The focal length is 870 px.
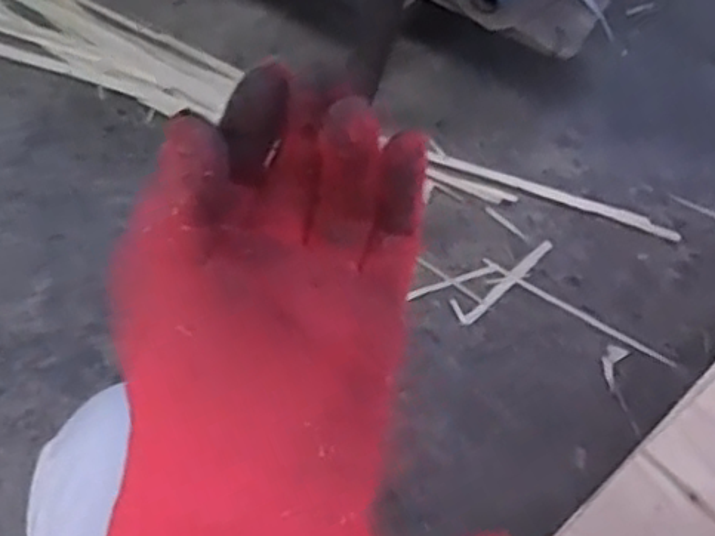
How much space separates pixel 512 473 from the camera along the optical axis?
976 mm

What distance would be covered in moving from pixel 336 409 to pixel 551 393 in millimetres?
850

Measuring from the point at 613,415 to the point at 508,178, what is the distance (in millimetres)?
353

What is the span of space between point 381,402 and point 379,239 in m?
0.068

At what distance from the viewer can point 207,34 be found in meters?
1.350

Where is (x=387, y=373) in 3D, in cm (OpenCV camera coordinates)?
(0.8, 3.0, 24.9)

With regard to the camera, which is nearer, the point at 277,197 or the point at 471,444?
the point at 277,197

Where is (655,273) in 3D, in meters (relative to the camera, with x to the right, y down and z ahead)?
(0.387, 0.007, 1.153)

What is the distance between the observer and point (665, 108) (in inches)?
54.70

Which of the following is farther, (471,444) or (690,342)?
(690,342)

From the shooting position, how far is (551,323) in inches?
42.80

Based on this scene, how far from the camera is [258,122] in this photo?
10.65 inches

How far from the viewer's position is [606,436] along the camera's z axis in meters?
1.007

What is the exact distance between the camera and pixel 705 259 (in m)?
1.181

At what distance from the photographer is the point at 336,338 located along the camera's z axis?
9.56 inches

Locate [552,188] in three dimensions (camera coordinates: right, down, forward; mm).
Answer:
(266, -108, 1201)

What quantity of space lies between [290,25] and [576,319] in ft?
2.054

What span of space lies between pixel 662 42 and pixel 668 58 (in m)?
0.031

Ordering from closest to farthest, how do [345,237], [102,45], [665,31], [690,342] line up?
[345,237], [690,342], [102,45], [665,31]

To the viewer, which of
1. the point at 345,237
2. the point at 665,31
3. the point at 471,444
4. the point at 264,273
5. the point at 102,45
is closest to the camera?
the point at 264,273

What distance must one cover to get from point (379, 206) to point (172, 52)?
1087mm

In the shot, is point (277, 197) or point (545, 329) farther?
point (545, 329)

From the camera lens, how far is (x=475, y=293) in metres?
1.100
